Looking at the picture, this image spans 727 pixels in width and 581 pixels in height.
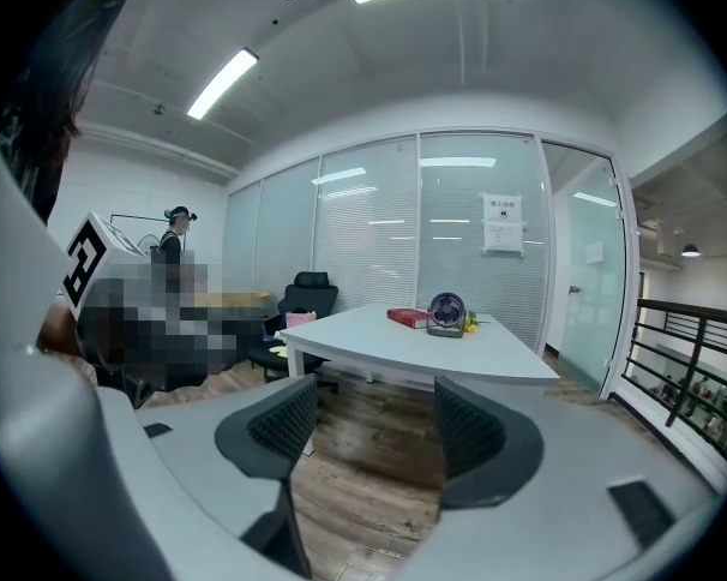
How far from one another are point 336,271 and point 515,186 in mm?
1821

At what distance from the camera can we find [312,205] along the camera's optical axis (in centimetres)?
193.0

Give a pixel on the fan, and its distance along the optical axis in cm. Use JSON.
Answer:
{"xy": [445, 315], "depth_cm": 75.7}

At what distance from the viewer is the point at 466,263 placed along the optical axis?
1338mm

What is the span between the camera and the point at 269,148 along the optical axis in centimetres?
228.2

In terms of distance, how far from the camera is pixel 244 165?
2.58 metres

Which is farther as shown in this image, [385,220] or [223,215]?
[223,215]

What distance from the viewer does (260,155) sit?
2373 millimetres

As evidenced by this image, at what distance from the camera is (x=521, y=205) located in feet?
3.63

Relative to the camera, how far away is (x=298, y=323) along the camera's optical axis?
57.59 inches

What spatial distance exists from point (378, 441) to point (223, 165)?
432.0 centimetres

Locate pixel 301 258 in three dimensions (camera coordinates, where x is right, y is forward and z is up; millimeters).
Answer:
(-711, 2015, 364)

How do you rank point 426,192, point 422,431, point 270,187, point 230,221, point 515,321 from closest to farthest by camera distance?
point 422,431 → point 515,321 → point 426,192 → point 270,187 → point 230,221

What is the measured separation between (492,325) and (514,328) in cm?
53.0

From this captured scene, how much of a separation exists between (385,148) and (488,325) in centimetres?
183.9

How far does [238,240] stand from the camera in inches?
103.00

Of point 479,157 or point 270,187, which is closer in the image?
point 479,157

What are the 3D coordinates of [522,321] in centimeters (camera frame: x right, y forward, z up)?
(127.5, 116.4, -24.8)
